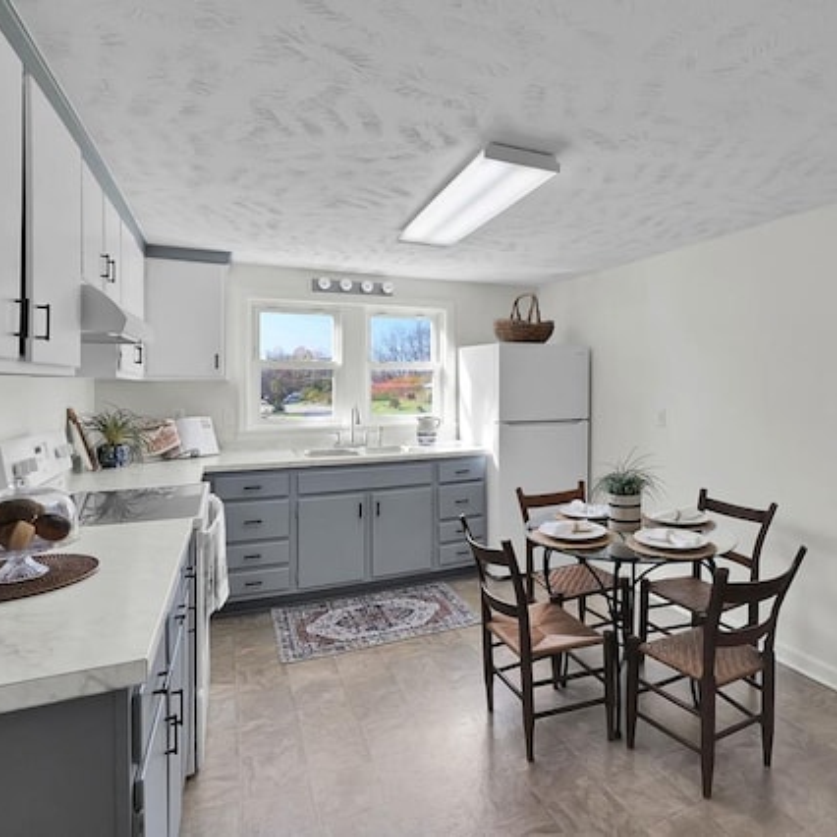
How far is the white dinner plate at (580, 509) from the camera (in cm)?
280.6
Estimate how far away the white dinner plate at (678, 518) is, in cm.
262.9
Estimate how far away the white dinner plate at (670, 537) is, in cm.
236.5
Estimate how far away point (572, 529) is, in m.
2.494
